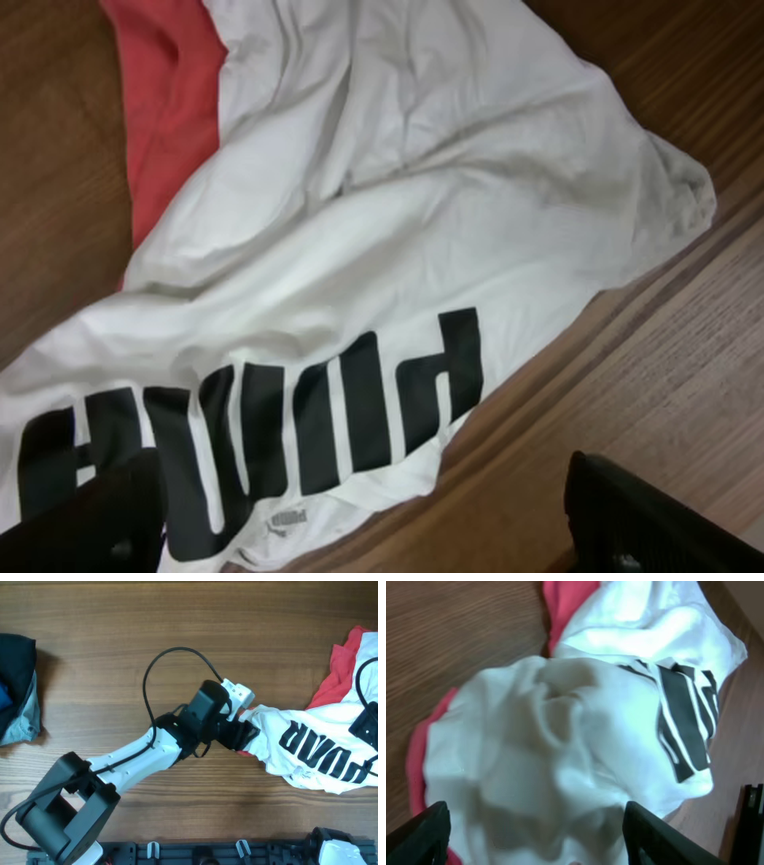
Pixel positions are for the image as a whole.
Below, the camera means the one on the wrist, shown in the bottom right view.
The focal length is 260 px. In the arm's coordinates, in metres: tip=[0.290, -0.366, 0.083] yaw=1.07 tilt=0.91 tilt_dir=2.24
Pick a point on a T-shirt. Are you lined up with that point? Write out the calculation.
T-shirt: pixel (546, 740)
Spot straight below the gripper: (524, 814)
Gap right in the picture ≈ 0.004 m
Gap up in the picture ≈ 0.030 m
Picture right, in the arm's axes = (cos(yaw), sin(yaw)) = (cos(1.07), sin(1.07)) = (0.480, 0.877)
Picture up, in the arm's axes = (-sin(yaw), cos(yaw)) = (-0.877, 0.480)
Move = gap right × picture right + gap up × picture up = 0.004 × (0.480, 0.877) + 0.030 × (-0.877, 0.480) = (-0.024, 0.018) m
Target = tip + move = (0.290, -0.366) + (-0.024, 0.018) = (0.266, -0.348) m
Distance to move = √((-0.024)² + 0.018²) = 0.030 m
Lined up (within 0.02 m)? 0.030 ≥ 0.02, so no
